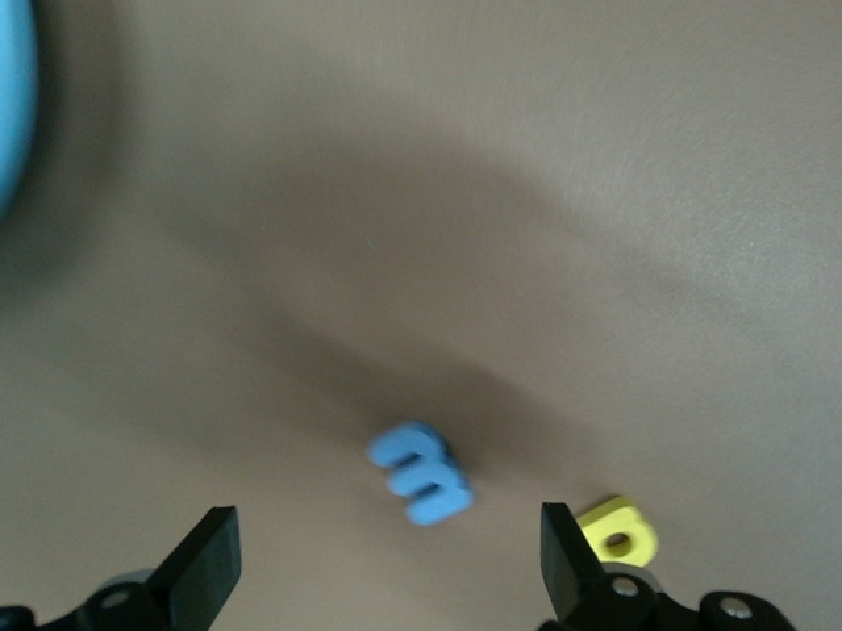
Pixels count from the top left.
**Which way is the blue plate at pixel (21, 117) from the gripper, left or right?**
Left.

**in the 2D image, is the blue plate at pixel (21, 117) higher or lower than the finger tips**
Higher.

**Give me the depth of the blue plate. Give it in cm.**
15.6 centimetres.

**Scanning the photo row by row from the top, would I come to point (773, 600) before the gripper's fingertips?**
No.

